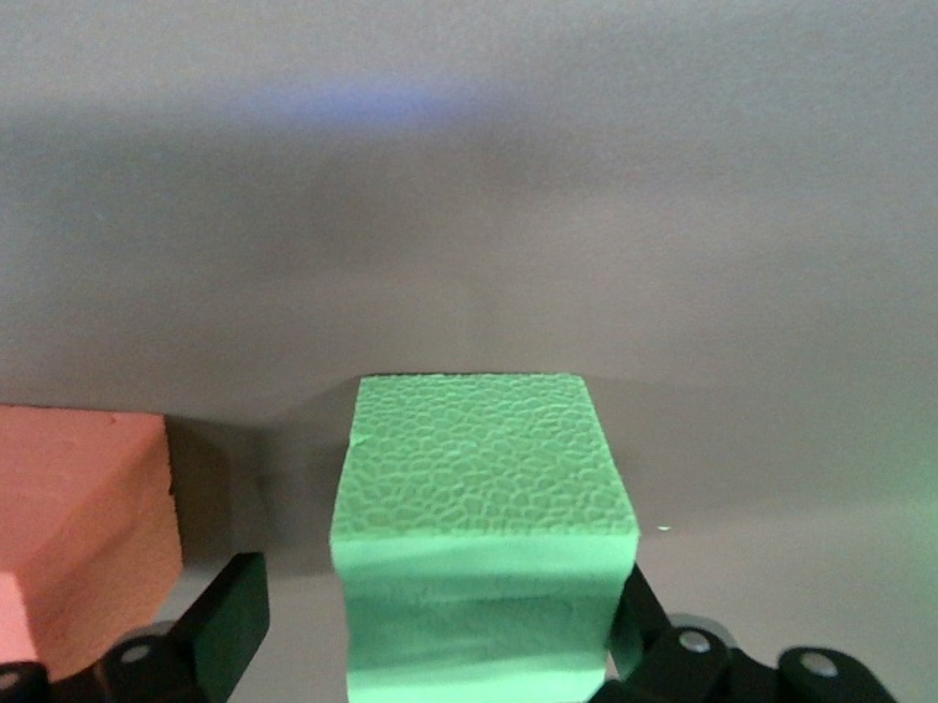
### If you reflected this image in a mirror held along its bottom edge, would the reflection show the orange block at (90, 535) to the right or left of the green block at (484, 541)?
Left

### With left and right reversed by mistake, which of the orange block at (90, 535) or the green block at (484, 541) would be picked as 'the one on the left'?
The green block

